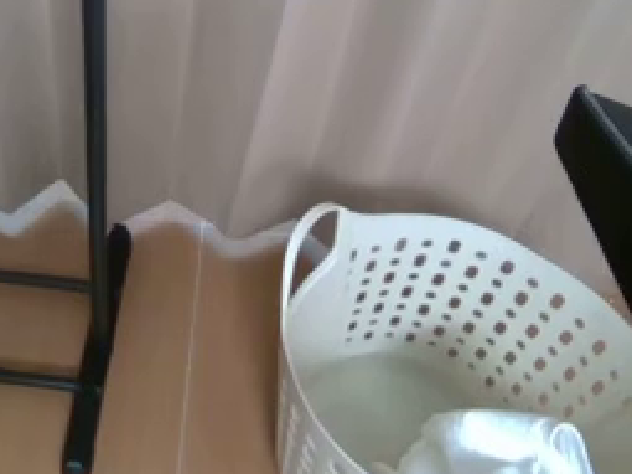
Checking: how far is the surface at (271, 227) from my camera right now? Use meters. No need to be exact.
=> Close to 1.36 m.
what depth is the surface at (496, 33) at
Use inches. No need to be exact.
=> 40 in or so.
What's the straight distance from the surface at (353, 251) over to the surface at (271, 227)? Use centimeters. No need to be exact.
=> Estimated: 35 cm.
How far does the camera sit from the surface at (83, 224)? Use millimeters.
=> 1326 mm from the camera.
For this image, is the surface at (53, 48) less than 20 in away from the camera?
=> No
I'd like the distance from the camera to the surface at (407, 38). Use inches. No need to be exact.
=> Roughly 40 in from the viewpoint.
